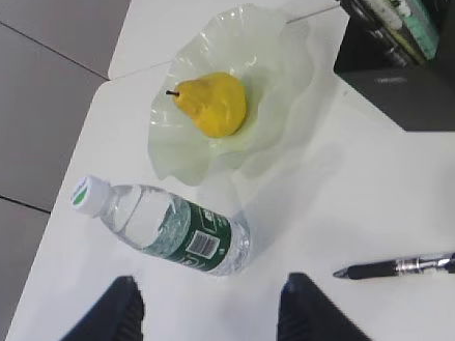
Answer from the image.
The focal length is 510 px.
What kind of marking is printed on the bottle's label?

The label has a barcode in a white patch on a green background.

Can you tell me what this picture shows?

A white surface holds a pale wavy-edged bowl with a yellow pear, a clear plastic bottle with a white cap, a dark pen and a black container, with two dark gripper tips at the bottom edge.

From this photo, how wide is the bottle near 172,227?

~5.9 cm.

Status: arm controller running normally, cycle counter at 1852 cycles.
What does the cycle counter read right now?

1852 cycles.

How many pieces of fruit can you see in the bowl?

There is one piece of fruit in the bowl.

